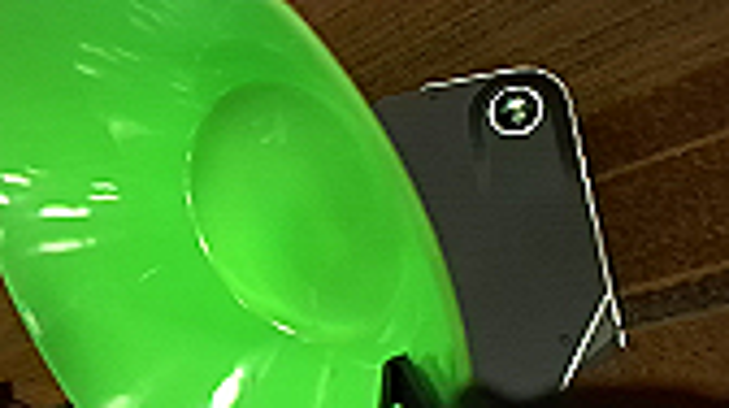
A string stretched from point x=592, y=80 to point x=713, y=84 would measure 15.8 cm.
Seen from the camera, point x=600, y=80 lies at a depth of 62.4 cm.
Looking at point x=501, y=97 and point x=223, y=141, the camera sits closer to point x=223, y=141.
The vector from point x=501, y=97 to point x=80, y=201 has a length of 41.1 cm.
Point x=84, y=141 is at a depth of 16.2 cm.
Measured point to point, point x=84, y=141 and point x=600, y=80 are 69.7 cm apart.
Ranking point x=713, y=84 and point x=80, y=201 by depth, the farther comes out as point x=713, y=84.
